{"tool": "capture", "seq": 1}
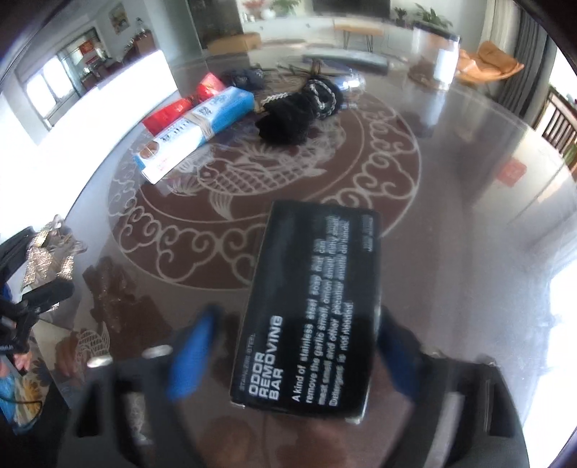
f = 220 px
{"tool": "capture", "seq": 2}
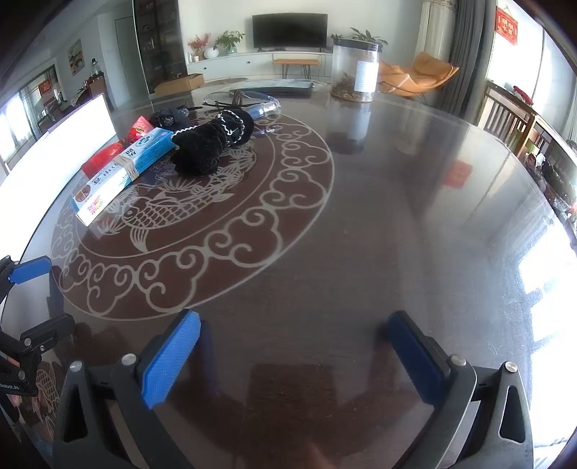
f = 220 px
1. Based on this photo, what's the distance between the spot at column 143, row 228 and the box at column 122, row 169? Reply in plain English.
approx 3.3 inches
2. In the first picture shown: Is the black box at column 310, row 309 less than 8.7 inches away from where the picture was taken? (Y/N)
Y.
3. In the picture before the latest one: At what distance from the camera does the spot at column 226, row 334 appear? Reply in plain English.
About 4.8 inches from the camera.
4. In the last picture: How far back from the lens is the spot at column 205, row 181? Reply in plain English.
Estimated at 7.1 inches.
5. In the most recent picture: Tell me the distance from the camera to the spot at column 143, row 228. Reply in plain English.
6.0 inches, roughly.
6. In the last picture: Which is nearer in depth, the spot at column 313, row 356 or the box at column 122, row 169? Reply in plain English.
The spot at column 313, row 356 is closer.
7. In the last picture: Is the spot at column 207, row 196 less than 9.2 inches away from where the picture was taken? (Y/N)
Y.
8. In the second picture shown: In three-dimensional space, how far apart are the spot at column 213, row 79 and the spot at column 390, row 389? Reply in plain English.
roughly 129.1 inches
